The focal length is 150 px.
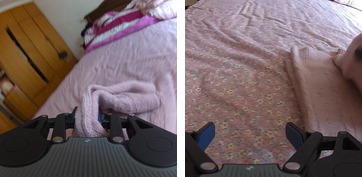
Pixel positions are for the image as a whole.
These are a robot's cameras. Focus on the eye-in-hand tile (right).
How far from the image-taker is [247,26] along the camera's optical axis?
0.463 metres

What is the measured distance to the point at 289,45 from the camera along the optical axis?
0.383 m

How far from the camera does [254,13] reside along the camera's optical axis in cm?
57.7

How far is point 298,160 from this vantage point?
67mm

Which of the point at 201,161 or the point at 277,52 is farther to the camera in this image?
the point at 277,52

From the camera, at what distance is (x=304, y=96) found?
0.766 feet

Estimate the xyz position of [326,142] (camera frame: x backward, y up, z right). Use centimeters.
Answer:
(-9.2, -3.8, 3.9)

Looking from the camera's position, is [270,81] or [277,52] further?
[277,52]

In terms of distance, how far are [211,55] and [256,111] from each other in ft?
0.655

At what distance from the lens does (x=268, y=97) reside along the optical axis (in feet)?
0.808

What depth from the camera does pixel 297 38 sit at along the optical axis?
417 mm

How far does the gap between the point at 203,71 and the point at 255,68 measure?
0.111 m

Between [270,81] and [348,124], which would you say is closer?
[348,124]

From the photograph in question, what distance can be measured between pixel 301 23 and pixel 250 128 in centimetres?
45.7

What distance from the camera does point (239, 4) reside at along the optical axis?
27.30 inches

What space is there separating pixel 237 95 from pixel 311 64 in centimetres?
17.0

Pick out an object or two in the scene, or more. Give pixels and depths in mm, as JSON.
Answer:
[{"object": "flowered bedsheet", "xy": [217, 70], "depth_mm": 284}, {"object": "pale pink knitted sweater", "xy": [332, 90], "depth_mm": 252}]

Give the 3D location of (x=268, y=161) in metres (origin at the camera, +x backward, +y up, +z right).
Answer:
(-0.171, -0.095, -0.004)
